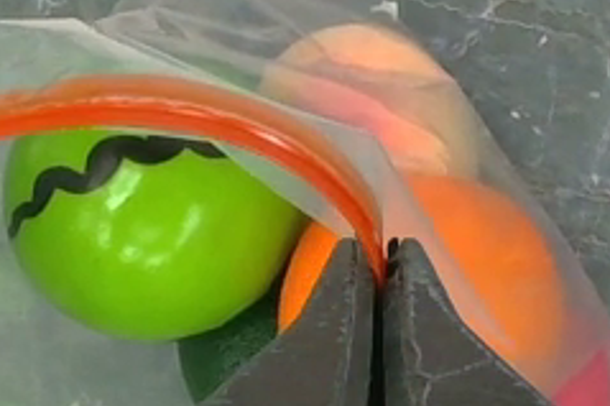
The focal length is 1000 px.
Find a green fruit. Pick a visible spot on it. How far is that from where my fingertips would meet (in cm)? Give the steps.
Where the fingertips would meet: at (380, 251), depth: about 14.9 cm
Green fruit: at (146, 236), depth: about 25.6 cm
Forward = object depth - fingertip depth = 25.6 - 14.9 = 10.7 cm
Right of the fingertips: about -6.1 cm
Down from the fingertips: about 0.8 cm
Straight-line distance = sqrt(forward^2 + right^2 + down^2) = sqrt(10.7^2 + (-6.1)^2 + 0.8^2) = 12.3 cm
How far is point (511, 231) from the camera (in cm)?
28.7
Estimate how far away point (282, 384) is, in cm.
9.1
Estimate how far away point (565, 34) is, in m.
0.40
